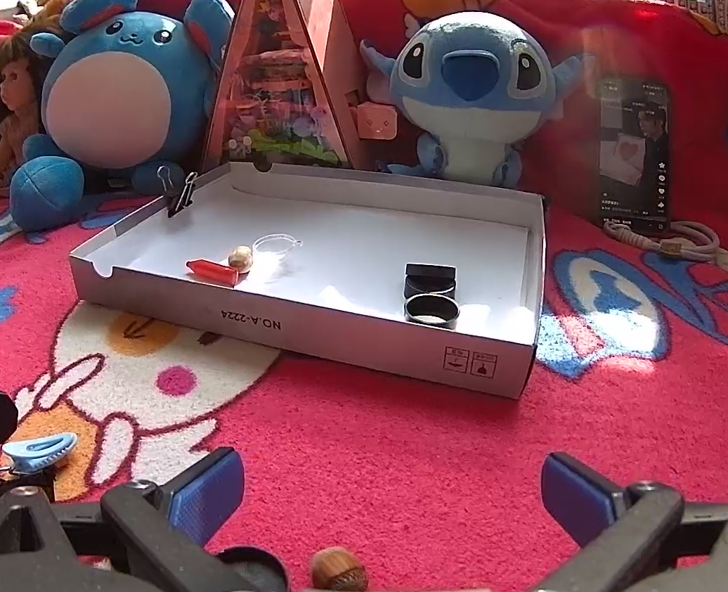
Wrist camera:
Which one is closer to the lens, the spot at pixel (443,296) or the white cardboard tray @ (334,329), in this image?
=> white cardboard tray @ (334,329)
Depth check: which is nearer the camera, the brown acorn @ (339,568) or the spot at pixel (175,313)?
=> brown acorn @ (339,568)
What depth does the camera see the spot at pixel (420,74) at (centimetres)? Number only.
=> 42.7
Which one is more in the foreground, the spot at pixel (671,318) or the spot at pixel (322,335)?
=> spot at pixel (322,335)
